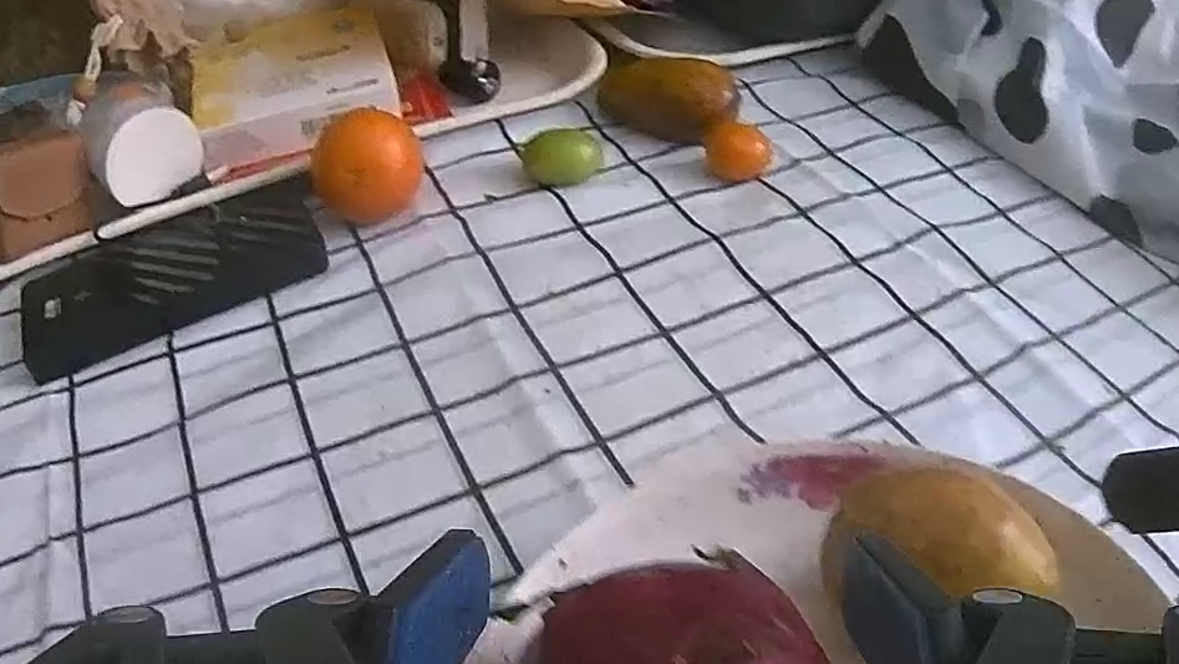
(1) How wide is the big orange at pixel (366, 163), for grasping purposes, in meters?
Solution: 0.051 meters
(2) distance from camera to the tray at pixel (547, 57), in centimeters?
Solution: 52.2 centimeters
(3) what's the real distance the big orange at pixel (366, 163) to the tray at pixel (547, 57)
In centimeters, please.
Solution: 17.4 centimeters
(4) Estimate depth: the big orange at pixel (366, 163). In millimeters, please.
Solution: 384 millimeters
